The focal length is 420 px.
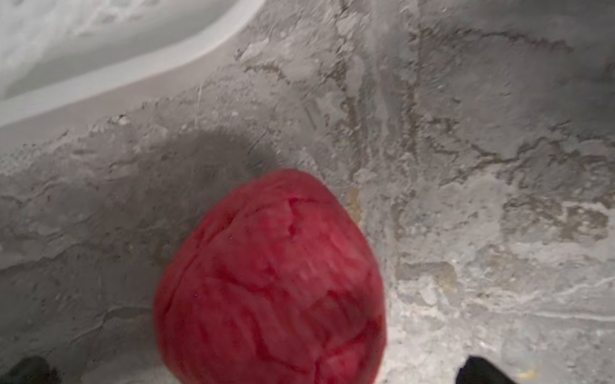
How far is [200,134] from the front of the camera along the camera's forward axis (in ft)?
0.547

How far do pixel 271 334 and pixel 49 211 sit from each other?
103 millimetres

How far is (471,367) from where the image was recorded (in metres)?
0.102

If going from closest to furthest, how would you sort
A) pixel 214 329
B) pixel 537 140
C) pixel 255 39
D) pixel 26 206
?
pixel 214 329
pixel 26 206
pixel 255 39
pixel 537 140

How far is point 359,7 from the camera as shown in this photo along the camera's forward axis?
18.6cm

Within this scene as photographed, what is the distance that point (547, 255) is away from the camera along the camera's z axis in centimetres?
19.7

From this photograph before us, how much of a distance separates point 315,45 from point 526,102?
9.9cm

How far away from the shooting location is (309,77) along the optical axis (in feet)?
0.586

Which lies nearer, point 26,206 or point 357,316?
point 357,316

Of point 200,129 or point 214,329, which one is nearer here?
point 214,329

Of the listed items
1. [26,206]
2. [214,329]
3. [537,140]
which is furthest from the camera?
[537,140]

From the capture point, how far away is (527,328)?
19.3 cm

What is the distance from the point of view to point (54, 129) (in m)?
0.154

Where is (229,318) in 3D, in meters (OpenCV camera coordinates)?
(-0.021, 0.030, 0.112)

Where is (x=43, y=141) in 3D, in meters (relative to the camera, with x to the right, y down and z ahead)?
(-0.105, -0.019, 0.153)

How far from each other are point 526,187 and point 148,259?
0.163 metres

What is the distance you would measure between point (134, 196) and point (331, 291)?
90 millimetres

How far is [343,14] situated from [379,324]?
0.407 ft

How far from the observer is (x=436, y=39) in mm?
193

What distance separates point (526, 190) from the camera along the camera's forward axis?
19.7cm

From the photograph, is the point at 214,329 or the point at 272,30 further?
the point at 272,30

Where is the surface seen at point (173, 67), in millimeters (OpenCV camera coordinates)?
(-35, -31, 103)

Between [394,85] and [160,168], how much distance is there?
0.106m
